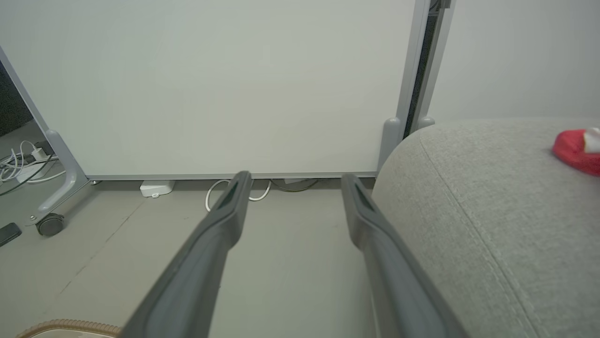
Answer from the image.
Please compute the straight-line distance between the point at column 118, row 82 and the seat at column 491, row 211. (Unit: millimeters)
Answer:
741 millimeters
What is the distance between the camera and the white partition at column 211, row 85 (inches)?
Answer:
21.4 inches
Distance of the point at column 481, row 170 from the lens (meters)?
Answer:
0.201 meters
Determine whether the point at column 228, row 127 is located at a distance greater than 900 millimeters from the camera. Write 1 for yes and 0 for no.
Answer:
0
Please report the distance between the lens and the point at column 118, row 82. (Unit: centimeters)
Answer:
55.2 centimeters
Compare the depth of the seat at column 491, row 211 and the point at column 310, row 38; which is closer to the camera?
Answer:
the seat at column 491, row 211
